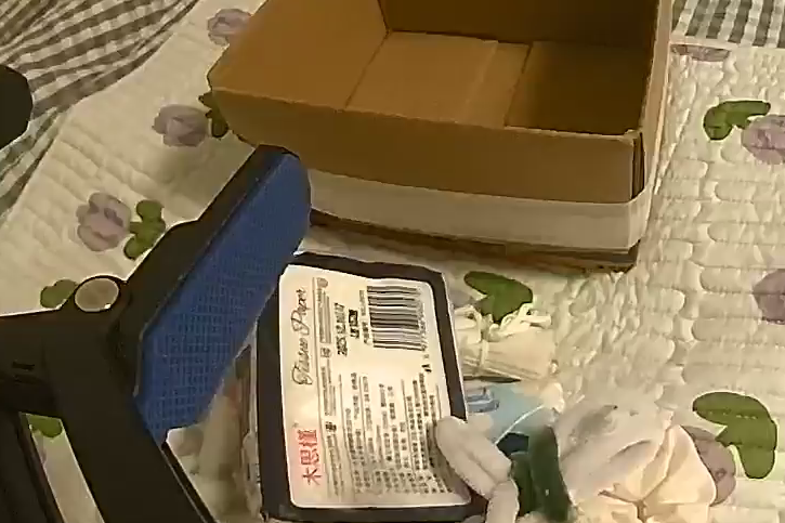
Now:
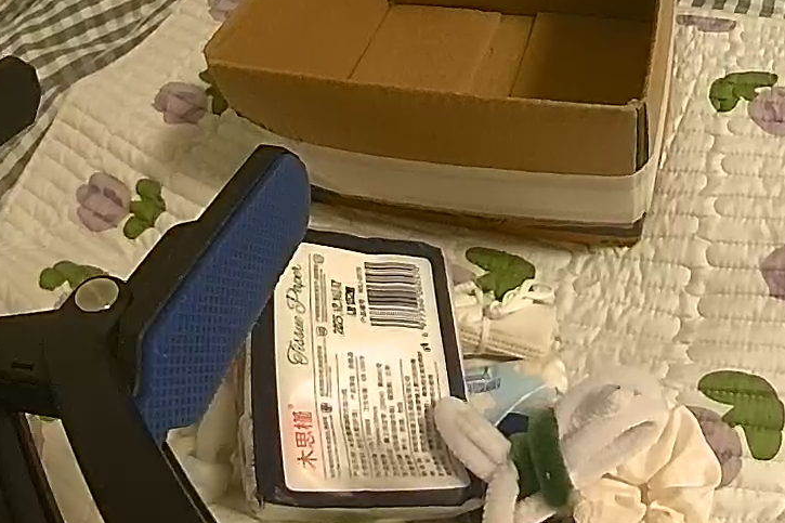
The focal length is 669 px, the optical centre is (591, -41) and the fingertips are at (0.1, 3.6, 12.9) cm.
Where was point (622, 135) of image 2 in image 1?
[617, 164]
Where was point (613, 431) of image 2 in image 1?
[610, 449]
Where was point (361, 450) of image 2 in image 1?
[364, 468]
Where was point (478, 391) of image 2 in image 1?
[478, 411]
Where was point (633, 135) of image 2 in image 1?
[630, 163]
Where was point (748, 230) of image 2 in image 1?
[741, 255]
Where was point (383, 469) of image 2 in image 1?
[386, 487]
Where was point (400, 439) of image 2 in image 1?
[402, 457]
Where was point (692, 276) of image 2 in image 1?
[686, 300]
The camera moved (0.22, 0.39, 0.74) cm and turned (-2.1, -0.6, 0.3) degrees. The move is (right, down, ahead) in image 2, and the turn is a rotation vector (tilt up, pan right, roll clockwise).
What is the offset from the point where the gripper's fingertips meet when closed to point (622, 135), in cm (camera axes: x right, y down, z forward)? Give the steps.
Match in image 1: (617, 164)
Lens distortion: small
Corrected for the turn = (617, 164) rotated by (2.1, 0.6, -0.3) degrees = (625, 137)
Disparity in x = 625 - 622 = 3 px, too small to triangulate
Depth ≈ 26.5 cm
Right of the camera ≈ 1.2 cm
Down from the camera ≈ 7.2 cm
From the fingertips = (right, down, depth) - fingertips = (1.2, 7.2, 26.5) - (0.1, 3.6, 12.9) = (1.1, 3.6, 13.6) cm
Between the fingers? no
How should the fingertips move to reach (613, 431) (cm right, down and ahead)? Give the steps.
Match in image 1: (610, 449)
Lens distortion: too large to triangulate
Depth ≈ 18.6 cm
Right of the camera ≈ 0.7 cm
Down from the camera ≈ 16.0 cm
From the fingertips = (right, down, depth) - fingertips = (0.7, 16.0, 18.6) - (0.1, 3.6, 12.9) = (0.6, 12.4, 5.7) cm
Between the fingers? no
